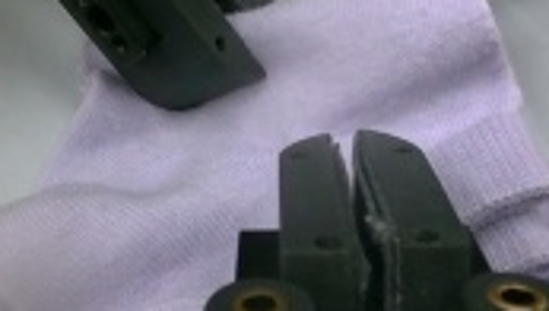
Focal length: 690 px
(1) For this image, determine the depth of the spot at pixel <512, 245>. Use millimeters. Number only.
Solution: 89
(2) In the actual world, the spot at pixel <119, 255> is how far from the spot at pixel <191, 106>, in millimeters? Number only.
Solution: 30
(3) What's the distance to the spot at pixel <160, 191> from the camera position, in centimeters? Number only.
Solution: 10.1
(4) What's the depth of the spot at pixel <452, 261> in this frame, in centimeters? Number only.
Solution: 7.1
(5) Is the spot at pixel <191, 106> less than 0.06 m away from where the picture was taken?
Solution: No
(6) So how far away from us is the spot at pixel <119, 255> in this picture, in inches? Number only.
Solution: 3.7
